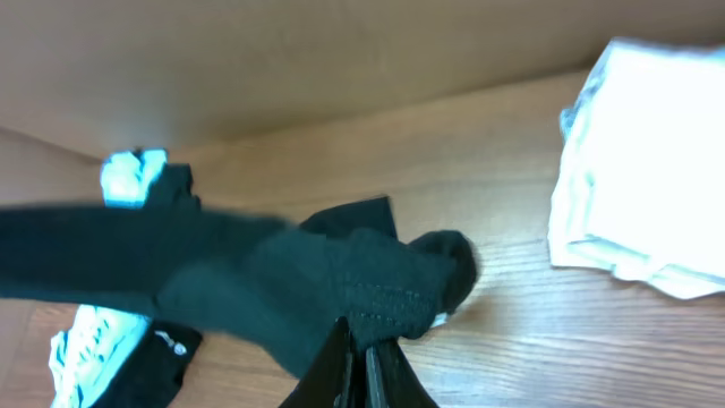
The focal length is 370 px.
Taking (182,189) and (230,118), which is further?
(182,189)

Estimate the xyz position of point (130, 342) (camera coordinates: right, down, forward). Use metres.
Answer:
(-0.431, 0.265, 0.687)

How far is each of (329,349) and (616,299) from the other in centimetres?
47.6

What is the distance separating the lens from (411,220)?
22.30 inches

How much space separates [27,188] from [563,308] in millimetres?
1153

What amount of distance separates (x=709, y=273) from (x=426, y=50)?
404 millimetres

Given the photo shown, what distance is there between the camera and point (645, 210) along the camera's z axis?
36.6 centimetres

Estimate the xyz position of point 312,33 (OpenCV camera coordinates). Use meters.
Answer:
(-0.063, -0.225, 0.488)

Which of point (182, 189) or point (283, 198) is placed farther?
point (182, 189)

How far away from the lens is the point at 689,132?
377 mm

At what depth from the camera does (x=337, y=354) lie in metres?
0.071

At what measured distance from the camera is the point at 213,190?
0.769m

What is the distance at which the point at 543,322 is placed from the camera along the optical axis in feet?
1.468

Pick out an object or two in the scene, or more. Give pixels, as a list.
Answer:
- shirt [374, 288]

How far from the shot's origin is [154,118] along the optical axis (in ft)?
2.356

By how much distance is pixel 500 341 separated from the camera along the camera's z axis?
18.07 inches

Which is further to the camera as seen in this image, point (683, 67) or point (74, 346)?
point (74, 346)
